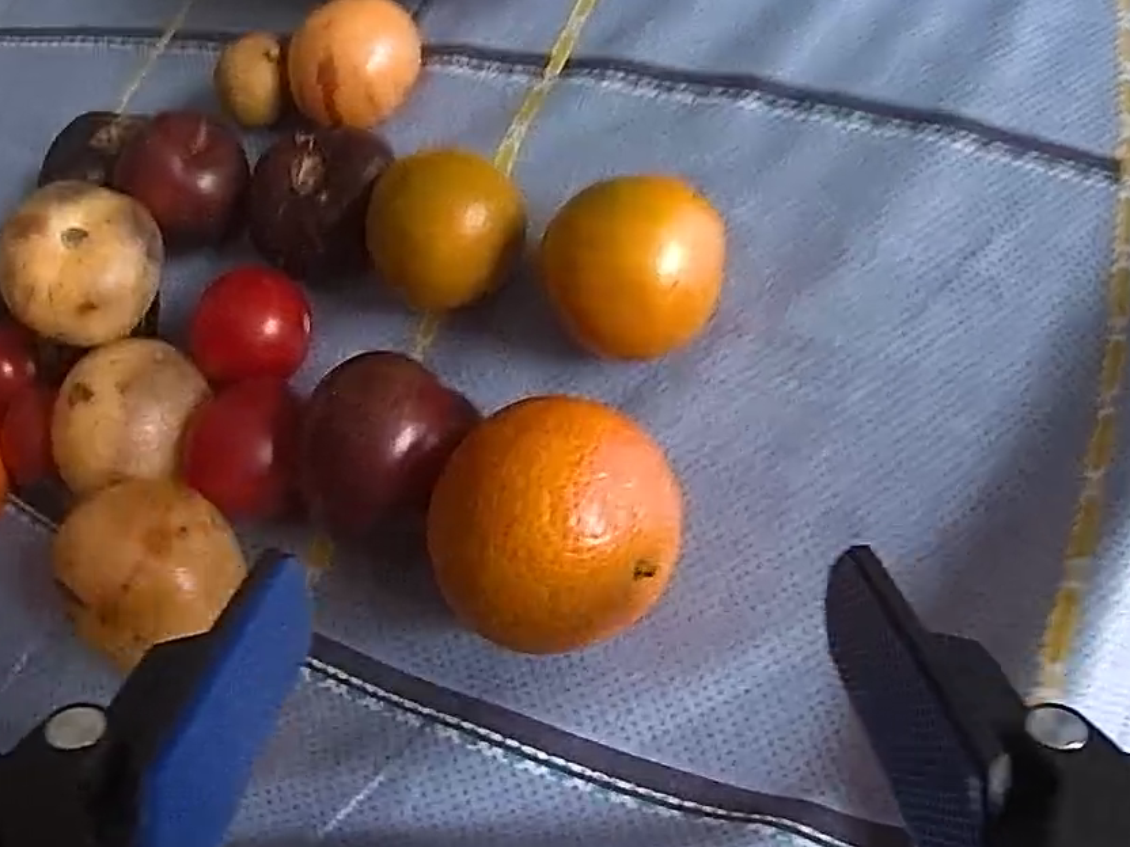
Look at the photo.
Give me the width of the large orange, please.
=> 0.044 metres
Can you tell how far the large orange is from the camera?
=> 0.134 metres
